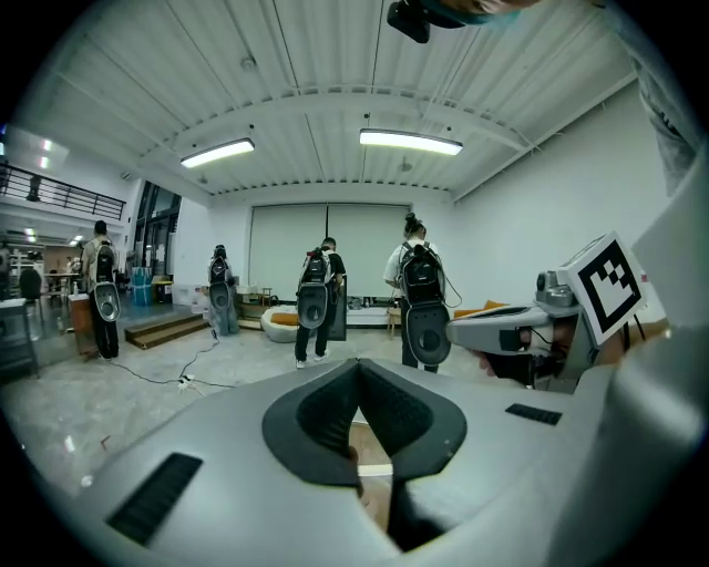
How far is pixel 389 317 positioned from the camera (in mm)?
3131

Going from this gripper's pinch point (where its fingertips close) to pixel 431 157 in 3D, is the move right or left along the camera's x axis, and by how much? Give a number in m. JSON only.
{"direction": "right", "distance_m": 1.257}

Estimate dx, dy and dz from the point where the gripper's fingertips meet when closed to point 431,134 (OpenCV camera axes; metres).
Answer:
(1.035, -2.024, 1.590)

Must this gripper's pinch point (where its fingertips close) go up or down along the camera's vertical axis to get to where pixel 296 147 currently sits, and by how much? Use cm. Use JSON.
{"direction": "up", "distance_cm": 209.6}

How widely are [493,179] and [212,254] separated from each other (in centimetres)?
608.8

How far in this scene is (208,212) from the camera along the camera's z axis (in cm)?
325.4

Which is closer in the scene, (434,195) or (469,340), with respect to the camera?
(469,340)

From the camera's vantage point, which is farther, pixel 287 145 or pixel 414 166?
pixel 414 166

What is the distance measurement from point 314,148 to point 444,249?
10.302 ft

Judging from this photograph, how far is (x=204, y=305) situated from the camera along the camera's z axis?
2.94 metres

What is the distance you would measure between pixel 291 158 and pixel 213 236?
2.75 m

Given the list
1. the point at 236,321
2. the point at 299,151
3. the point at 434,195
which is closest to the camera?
the point at 299,151

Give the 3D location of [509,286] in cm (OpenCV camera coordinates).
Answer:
(244.6, 9.9, 207.4)

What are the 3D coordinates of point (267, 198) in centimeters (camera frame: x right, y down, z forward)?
(-194.1, -182.6, 327.3)

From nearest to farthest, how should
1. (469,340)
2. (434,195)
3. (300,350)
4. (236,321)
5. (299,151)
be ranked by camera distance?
(469,340) → (300,350) → (299,151) → (236,321) → (434,195)

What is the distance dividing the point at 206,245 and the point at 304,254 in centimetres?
259.6

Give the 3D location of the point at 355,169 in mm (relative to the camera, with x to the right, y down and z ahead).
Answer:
(15, -2055, 2773)

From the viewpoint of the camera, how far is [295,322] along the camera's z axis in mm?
2644

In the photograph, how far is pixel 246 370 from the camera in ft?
5.25

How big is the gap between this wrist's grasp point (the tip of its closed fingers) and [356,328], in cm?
331.9

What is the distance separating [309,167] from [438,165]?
230.7 cm

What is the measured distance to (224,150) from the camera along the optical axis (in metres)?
1.46

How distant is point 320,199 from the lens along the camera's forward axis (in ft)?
10.80

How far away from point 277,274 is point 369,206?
99.66 inches

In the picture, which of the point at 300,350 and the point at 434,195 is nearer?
the point at 300,350

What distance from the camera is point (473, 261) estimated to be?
9.642 feet

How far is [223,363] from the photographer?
162.4cm
